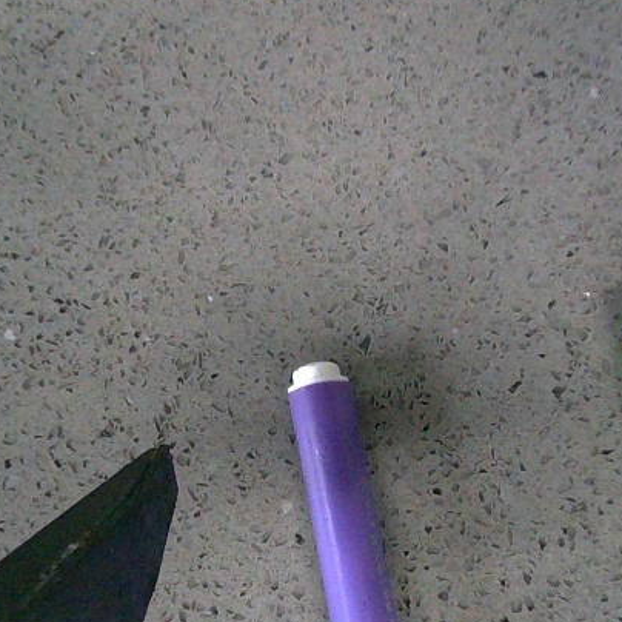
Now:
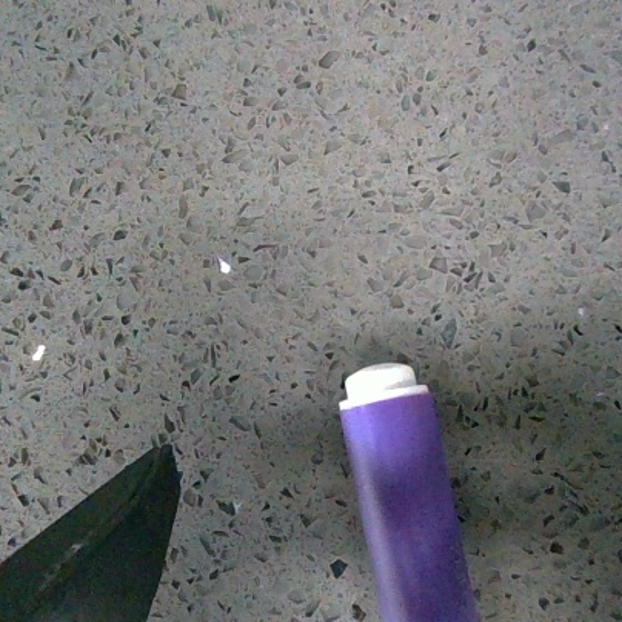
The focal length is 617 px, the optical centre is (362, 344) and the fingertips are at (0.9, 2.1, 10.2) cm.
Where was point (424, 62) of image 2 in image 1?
[350, 162]
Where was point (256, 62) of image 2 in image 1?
[235, 159]
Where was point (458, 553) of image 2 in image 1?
[367, 491]
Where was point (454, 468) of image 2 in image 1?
[367, 437]
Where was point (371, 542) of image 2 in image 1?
[308, 485]
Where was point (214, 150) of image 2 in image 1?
[204, 218]
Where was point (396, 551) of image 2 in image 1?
[325, 488]
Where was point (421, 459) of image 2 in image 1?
[344, 427]
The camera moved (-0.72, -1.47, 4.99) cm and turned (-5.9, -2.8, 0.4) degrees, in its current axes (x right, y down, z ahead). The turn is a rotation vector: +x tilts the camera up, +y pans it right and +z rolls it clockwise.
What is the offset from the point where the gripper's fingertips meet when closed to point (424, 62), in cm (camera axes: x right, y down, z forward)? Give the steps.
In image 1: (350, 162)
Lens distortion: small
Corrected for the turn = (350, 162) rotated by (5.9, 2.8, -0.4) degrees = (379, 90)
Shift in x = 379 - 424 = -45 px
Pixels from centre = 379 - 362 = 17 px
Depth = (focal length × move right - pixels from centre × move ahead) / shift = (617 × (-0.72) - 17 × 4.99) / (-45) = (-444.24 - 84.83) / (-45) = -529.07 / (-45) = 11.8 cm
Right of the camera = (x - centre x) × depth / focal length = (424 - 362) × 11.8 / 617 = 1.2 cm
Down from the camera = (y - centre y) × depth / focal length = (62 - 344) × 11.8 / 617 = -5.4 cm
From the fingertips = (right, down, depth) - fingertips = (1.2, -5.4, 11.8) - (0.9, 2.1, 10.2) = (0.3, -7.5, 1.6) cm
Would closing now pinch that exact spot? no
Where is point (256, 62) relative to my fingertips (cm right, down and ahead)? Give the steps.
In image 1: (235, 159)
Lens distortion: small
Corrected for the turn = (235, 159) rotated by (5.9, 2.8, -0.4) degrees = (261, 90)
Shift in y = 90 - 62 = 28 px
Pixels from centre = 90 - 344 = -254 px
Depth = (focal length × move down - pixels from centre × move ahead) / shift = (617 × (-1.47) - (-254) × 4.99) / 28 = (-906.99 - (-1267.46)) / 28 = 360.47 / 28 = 12.9 cm
Right of the camera = (x - centre x) × depth / focal length = (256 - 362) × 12.9 / 617 = -2.2 cm
Down from the camera = (y - centre y) × depth / focal length = (62 - 344) × 12.9 / 617 = -5.9 cm
From the fingertips = (right, down, depth) - fingertips = (-2.2, -5.9, 12.9) - (0.9, 2.1, 10.2) = (-3.1, -8.0, 2.7) cm
Would closing now pinch that exact spot? no
